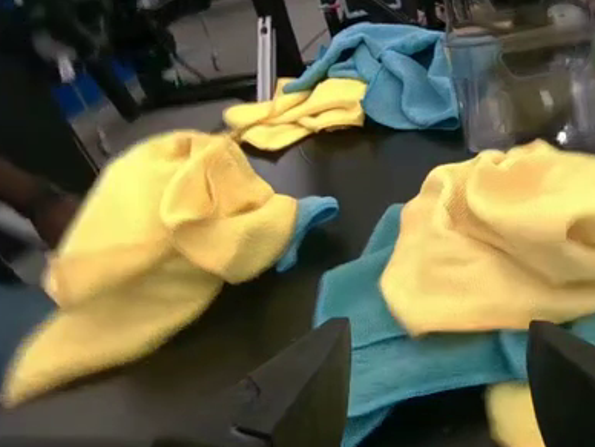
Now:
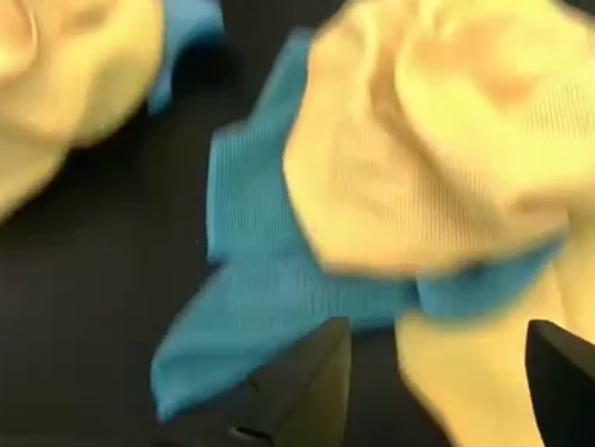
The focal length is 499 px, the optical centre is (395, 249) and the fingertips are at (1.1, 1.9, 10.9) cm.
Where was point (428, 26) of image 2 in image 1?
[488, 163]
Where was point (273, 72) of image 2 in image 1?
[374, 232]
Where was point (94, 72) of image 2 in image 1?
[245, 233]
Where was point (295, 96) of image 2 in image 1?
[390, 243]
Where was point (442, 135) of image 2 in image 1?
[506, 213]
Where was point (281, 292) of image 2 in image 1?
[379, 372]
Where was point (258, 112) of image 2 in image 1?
[361, 258]
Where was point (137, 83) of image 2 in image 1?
[272, 248]
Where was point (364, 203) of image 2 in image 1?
[447, 285]
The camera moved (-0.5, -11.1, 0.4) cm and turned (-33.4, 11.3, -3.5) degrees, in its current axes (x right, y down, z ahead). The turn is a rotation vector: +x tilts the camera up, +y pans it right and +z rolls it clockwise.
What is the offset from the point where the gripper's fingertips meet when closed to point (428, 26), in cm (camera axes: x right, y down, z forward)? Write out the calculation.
Match in image 1: (488, 163)
Lens distortion: small
With the camera's turn undone = (488, 163) rotated by (33.4, -11.3, 3.5) degrees = (418, -207)
Parallax in y = -207 − 26 = -233 px
Pixels from centre = -207 − 249 = -456 px
Depth = (focal length × move down − pixels from centre × move ahead) / parallax = (499 × (-11.1) − (-456) × 0.4) / (-233) = (-5538.9 − (-182.4)) / (-233) = -5356.5 / (-233) = 23.0 cm
Right of the camera = (x − centre x) × depth / focal length = (428 − 395) × 23.0 / 499 = 1.5 cm
Down from the camera = (y − centre y) × depth / focal length = (26 − 249) × 23.0 / 499 = -10.3 cm
Offset = (right, down, depth) − fingertips = (1.5, -10.3, 23.0) − (1.1, 1.9, 10.9) = (0.4, -12.2, 12.1) cm
Would the fingertips close on that exact spot? no
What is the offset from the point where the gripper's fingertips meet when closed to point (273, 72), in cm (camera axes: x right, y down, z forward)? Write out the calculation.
Match in image 1: (374, 232)
Lens distortion: small
With the camera's turn undone = (374, 232) rotated by (33.4, -11.3, 3.5) degrees = (265, -118)
Parallax in y = -118 − 72 = -190 px
Pixels from centre = -118 − 249 = -367 px
Depth = (focal length × move down − pixels from centre × move ahead) / parallax = (499 × (-11.1) − (-367) × 0.4) / (-190) = (-5538.9 − (-146.8)) / (-190) = -5392.1 / (-190) = 28.4 cm
Right of the camera = (x − centre x) × depth / focal length = (273 − 395) × 28.4 / 499 = -6.9 cm
Down from the camera = (y − centre y) × depth / focal length = (72 − 249) × 28.4 / 499 = -10.1 cm
Offset = (right, down, depth) − fingertips = (-6.9, -10.1, 28.4) − (1.1, 1.9, 10.9) = (-8.0, -12.0, 17.5) cm
Would the fingertips close on that exact spot? no
